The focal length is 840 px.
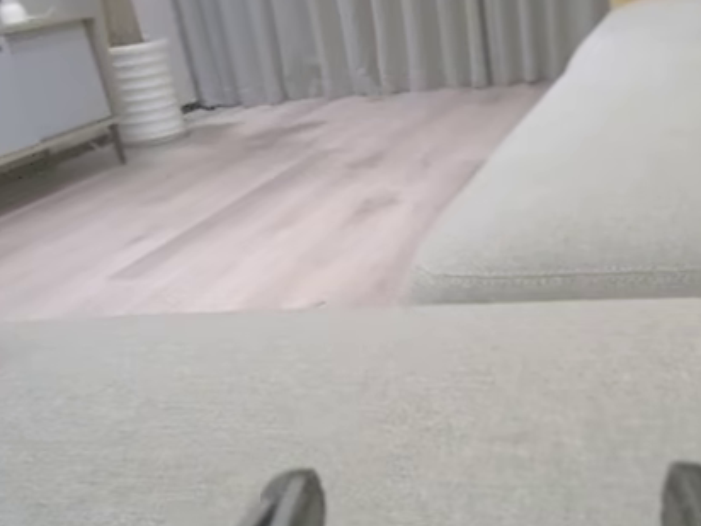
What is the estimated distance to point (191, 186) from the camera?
2.775 m

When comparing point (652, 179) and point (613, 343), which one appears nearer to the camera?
point (613, 343)

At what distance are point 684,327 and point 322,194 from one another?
2.073 metres

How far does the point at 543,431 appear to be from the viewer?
30.5 centimetres

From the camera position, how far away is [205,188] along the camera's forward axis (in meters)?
2.750

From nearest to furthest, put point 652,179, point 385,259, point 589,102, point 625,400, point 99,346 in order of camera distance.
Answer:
point 625,400 < point 99,346 < point 652,179 < point 589,102 < point 385,259

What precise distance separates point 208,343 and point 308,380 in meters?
0.102

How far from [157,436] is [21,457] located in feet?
0.193

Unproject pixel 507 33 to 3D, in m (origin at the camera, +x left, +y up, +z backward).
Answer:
(-0.689, 0.979, -3.802)

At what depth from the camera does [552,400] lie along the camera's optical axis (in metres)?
0.328

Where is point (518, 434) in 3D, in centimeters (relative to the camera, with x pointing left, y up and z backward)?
(-6.2, -6.4, -30.6)

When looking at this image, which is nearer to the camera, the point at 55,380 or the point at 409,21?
the point at 55,380

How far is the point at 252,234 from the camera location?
216.7cm

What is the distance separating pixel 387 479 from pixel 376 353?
119mm

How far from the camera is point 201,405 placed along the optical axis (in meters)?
0.381

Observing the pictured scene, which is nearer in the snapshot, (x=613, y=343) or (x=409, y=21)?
(x=613, y=343)

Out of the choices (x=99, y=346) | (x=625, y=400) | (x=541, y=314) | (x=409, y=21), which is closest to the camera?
(x=625, y=400)

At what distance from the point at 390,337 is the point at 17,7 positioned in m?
2.998

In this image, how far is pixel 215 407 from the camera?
37.9 centimetres

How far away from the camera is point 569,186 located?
717mm

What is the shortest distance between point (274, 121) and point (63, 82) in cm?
91.8

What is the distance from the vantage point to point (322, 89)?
420.7 centimetres

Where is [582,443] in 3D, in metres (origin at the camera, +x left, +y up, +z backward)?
(-0.084, -0.065, -0.293)
